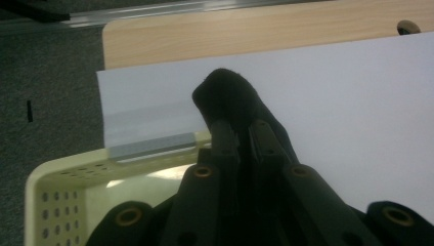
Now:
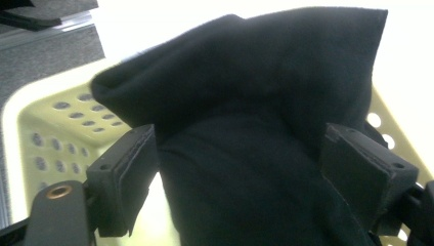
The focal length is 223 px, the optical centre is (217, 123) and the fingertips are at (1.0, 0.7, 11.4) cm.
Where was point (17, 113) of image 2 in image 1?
[35, 182]
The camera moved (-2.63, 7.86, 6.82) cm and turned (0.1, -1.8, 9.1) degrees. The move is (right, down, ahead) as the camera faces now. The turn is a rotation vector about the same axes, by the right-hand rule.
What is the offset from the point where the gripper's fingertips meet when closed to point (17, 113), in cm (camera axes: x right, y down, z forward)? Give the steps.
Same point in image 1: (35, 182)
Lens distortion: small
Corrected for the turn = (35, 182) rotated by (-0.1, 1.8, -9.1) degrees = (58, 208)
Shift in y = 208 - 113 = 95 px
Pixels from centre = 208 - 123 = 85 px
Depth = (focal length * move down - pixels from centre * move ahead) / shift = (223 * 7.86 - 85 * 6.82) / 95 = (1752.78 - 579.7) / 95 = 1173.08 / 95 = 12.3 cm
Right of the camera = (x - centre x) * depth / focal length = (17 - 217) * 12.3 / 223 = -11.0 cm
Down from the camera = (y - centre y) * depth / focal length = (113 - 123) * 12.3 / 223 = -0.6 cm
From the fingertips = (right, down, depth) - fingertips = (-11.0, -0.6, 12.3) - (1.0, 0.7, 11.4) = (-12.0, -1.3, 0.9) cm
Between the fingers? no
